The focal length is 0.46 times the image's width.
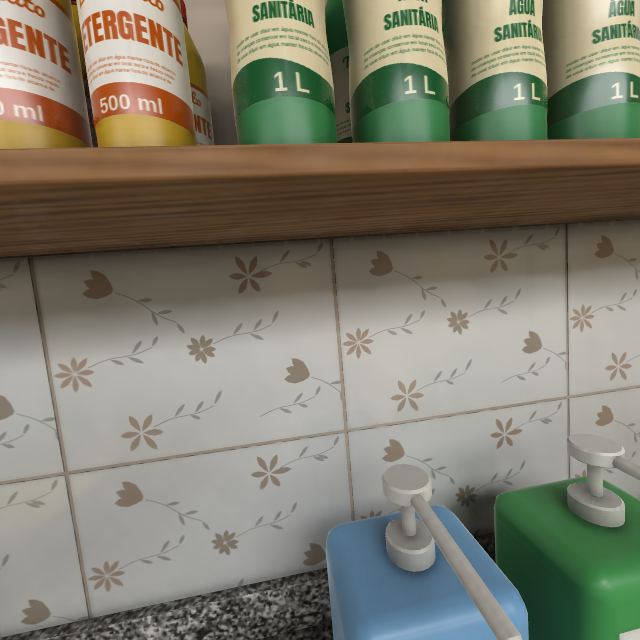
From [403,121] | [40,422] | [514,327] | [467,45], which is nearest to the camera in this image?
[403,121]

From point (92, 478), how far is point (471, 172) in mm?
526

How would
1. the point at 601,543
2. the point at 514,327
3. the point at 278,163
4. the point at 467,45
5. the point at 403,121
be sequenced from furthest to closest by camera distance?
the point at 514,327, the point at 601,543, the point at 467,45, the point at 403,121, the point at 278,163

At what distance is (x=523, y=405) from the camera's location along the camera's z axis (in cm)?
47.7

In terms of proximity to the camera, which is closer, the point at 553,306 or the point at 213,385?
the point at 213,385

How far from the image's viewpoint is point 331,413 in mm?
432

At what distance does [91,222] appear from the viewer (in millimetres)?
250

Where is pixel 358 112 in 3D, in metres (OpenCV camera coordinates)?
(0.030, -0.159, 0.237)

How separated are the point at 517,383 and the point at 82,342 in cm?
60.4

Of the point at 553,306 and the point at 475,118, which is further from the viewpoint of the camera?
the point at 553,306

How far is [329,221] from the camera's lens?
32.0cm

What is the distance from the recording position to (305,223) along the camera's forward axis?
0.32 meters

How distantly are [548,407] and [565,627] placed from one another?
0.29 metres

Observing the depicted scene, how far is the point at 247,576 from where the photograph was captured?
1.419 ft

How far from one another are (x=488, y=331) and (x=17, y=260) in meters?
0.62

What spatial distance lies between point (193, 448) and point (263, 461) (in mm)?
94

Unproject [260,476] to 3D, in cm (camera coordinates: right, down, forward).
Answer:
(-8.2, 21.5, 42.4)

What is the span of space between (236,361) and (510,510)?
0.36 metres

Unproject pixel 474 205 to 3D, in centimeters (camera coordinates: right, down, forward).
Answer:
(15.2, -11.3, 30.4)

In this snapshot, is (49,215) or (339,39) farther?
(339,39)

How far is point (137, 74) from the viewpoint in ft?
0.63

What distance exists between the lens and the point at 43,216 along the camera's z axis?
0.736 feet

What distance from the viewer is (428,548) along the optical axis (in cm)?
26.9
